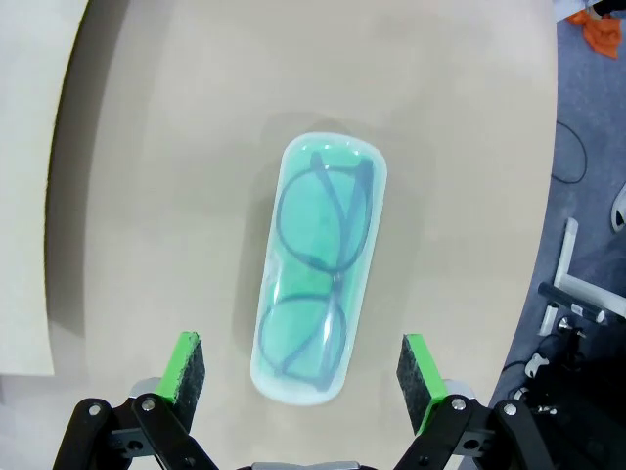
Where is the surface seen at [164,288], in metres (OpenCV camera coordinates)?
(-0.098, 0.031, 0.219)

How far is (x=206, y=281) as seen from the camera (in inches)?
8.67

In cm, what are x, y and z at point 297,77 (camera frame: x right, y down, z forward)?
(-1.0, -10.0, 20.1)

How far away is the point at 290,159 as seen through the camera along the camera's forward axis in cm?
18.9

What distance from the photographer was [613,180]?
1.01m

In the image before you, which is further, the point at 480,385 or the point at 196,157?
the point at 480,385

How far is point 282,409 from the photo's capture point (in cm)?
24.3

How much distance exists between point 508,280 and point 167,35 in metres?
0.29

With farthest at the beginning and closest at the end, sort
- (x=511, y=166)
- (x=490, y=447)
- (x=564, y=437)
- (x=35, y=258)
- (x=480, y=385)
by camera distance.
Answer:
(x=564, y=437) > (x=480, y=385) > (x=511, y=166) > (x=35, y=258) > (x=490, y=447)

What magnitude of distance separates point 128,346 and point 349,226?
178 millimetres

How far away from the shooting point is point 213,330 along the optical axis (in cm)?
22.7

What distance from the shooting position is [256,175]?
0.21 m

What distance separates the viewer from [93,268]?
213mm

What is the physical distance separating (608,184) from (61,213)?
1.56m

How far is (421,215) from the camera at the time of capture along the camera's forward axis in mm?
222

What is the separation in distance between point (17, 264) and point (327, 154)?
199mm

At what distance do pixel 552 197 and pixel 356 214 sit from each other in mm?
1144

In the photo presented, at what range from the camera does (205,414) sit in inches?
9.45

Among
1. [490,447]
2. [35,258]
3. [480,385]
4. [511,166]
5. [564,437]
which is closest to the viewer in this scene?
[490,447]

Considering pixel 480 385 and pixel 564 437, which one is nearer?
pixel 480 385

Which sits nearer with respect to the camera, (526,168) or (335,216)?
(335,216)

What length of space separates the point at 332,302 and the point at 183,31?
0.631 ft

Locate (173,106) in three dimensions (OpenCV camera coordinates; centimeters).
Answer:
(-8.7, -8.4, 19.9)
